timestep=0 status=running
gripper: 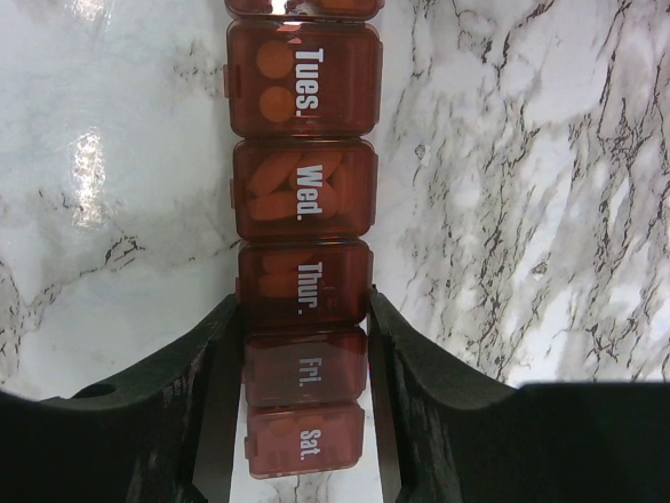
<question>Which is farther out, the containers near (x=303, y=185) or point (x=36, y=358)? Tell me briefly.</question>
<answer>Farther: point (x=36, y=358)</answer>
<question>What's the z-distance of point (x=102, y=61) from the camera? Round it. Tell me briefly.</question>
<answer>12 cm or so.</answer>
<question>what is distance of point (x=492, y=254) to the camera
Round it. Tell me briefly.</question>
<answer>About 17 cm.</answer>
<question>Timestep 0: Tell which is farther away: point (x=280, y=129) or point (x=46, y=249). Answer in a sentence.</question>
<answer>Point (x=46, y=249) sits farther back.</answer>
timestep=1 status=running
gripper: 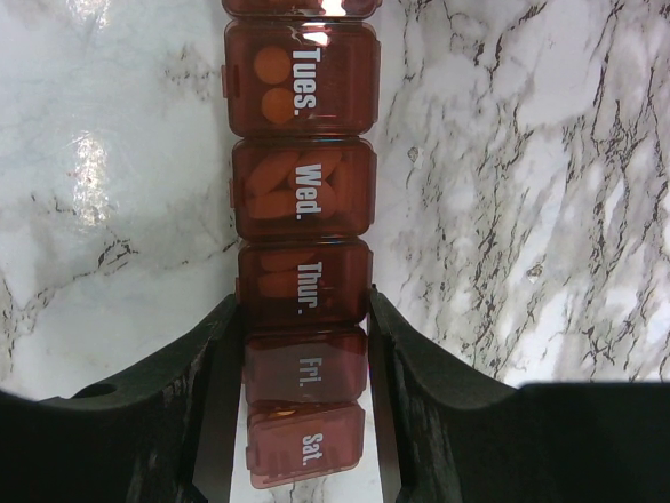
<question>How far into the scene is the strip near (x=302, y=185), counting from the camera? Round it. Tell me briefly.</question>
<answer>About 12 cm.</answer>
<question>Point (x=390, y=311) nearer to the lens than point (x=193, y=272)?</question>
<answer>Yes.</answer>
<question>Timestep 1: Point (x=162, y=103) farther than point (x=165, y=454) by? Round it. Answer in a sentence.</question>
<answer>Point (x=162, y=103) is farther by 6 cm.</answer>
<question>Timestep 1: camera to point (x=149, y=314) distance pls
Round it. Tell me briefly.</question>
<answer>Estimated at 15 cm.</answer>
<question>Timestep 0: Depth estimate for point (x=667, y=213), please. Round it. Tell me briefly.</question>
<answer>Approximately 18 cm.</answer>
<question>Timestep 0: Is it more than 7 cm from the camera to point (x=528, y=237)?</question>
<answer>Yes.</answer>
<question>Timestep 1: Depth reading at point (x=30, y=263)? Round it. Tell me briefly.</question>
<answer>Estimated at 14 cm.</answer>
